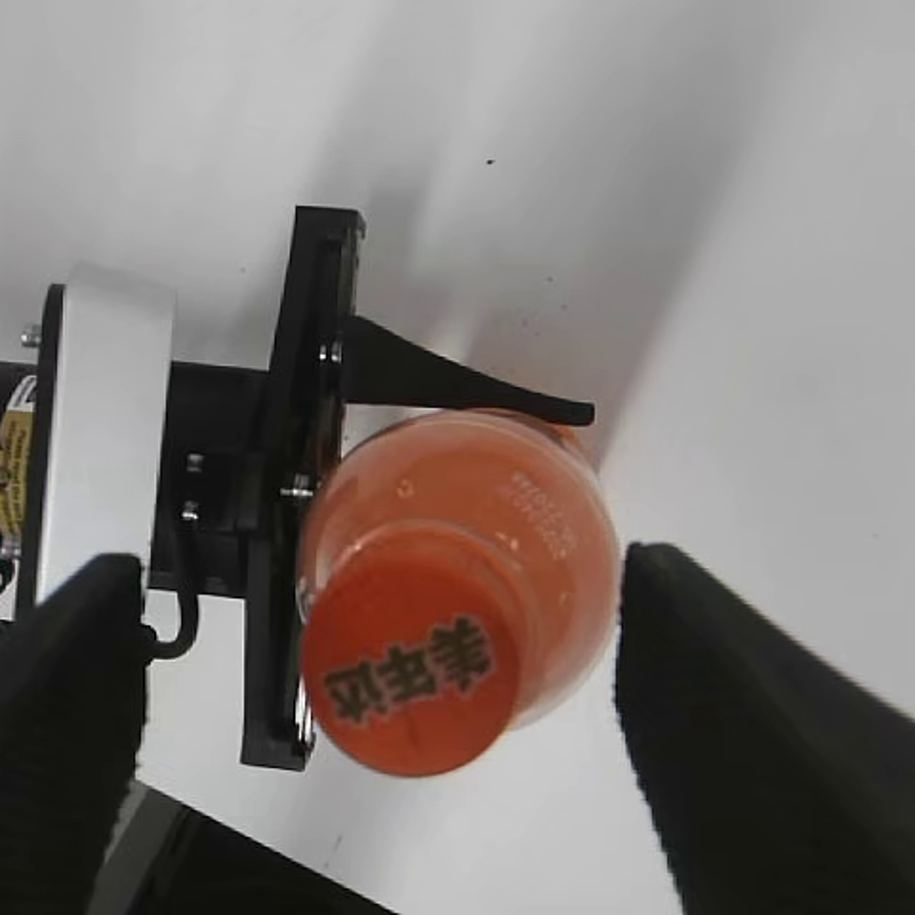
- the label @ (10, 467) lateral displacement (centimeters): left: 9.9
- the orange cap @ (412, 649) L-R distance from jaws (centimeters): right: 0.3
- the bottle @ (462, 563) left or right of hand: right
